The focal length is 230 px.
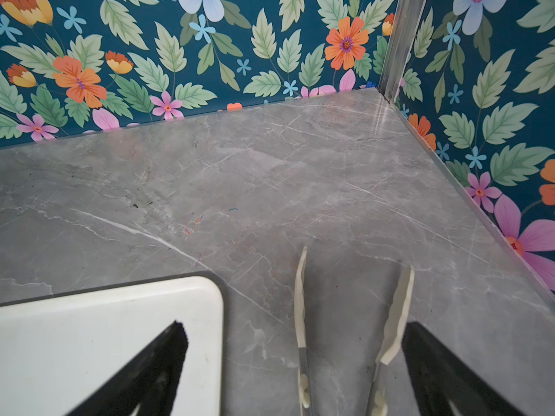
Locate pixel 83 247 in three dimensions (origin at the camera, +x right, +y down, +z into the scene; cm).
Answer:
(-24.9, 4.7, 32.3)

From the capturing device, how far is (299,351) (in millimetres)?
212

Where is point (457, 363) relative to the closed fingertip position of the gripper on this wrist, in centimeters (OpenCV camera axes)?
(5.1, -0.2, -2.5)

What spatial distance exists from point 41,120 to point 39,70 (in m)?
0.098

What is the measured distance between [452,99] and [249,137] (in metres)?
0.345

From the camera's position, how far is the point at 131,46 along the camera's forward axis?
0.403 meters

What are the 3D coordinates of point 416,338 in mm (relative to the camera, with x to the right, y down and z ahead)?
(51, 45, 83)

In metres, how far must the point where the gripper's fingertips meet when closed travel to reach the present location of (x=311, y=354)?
0.156

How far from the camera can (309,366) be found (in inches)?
8.65

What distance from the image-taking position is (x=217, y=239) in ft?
1.007

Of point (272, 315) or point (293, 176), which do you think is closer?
point (272, 315)

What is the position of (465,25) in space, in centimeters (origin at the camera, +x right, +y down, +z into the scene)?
(27.4, -25.0, 31.4)

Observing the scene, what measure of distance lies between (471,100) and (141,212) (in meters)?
0.511

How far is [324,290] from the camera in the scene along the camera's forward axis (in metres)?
0.256

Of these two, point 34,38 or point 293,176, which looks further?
point 34,38

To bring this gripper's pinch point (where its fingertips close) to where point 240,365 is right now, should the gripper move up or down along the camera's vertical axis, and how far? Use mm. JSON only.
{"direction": "down", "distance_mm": 91}

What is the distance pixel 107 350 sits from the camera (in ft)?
0.805

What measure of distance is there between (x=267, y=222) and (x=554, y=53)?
0.363 m

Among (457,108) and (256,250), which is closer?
(256,250)

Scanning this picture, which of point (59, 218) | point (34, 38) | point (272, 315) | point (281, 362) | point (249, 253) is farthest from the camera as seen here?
point (34, 38)

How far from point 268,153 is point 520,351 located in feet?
1.205

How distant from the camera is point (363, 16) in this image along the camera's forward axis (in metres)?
0.409

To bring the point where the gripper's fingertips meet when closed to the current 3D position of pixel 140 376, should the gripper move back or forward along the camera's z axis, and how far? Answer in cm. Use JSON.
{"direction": "back", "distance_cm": 2.3}

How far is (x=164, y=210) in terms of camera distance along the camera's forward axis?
0.343m

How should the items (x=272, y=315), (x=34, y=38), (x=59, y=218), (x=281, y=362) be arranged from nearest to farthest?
(x=281, y=362) → (x=272, y=315) → (x=59, y=218) → (x=34, y=38)

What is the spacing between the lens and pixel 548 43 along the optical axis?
22.6cm

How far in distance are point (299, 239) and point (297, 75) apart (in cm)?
34.3
